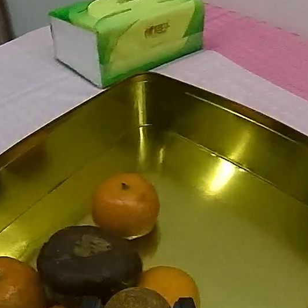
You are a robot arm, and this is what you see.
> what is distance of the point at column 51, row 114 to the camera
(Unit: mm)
The camera is 309 millimeters from the point at column 51, row 114.
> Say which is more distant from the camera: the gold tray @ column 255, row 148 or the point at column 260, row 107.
I'd go with the point at column 260, row 107.
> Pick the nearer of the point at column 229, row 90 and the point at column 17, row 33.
The closer one is the point at column 229, row 90.
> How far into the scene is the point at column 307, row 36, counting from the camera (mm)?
Its depth is about 439 millimeters.
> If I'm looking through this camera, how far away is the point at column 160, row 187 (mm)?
About 241 millimeters.
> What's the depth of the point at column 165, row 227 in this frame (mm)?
Roughly 217 millimeters from the viewpoint.
